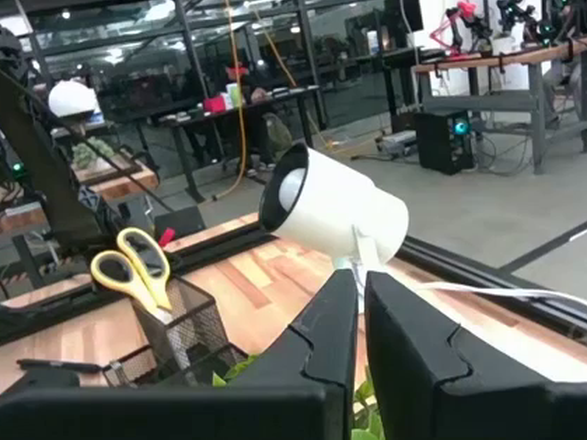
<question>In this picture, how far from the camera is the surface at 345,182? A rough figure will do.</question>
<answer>Around 49 centimeters</answer>
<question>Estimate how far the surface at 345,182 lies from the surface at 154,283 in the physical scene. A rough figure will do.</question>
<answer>Around 23 centimeters</answer>
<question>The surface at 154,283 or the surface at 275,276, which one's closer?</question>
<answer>The surface at 154,283</answer>
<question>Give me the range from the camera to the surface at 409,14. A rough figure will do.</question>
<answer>Around 380 centimeters</answer>
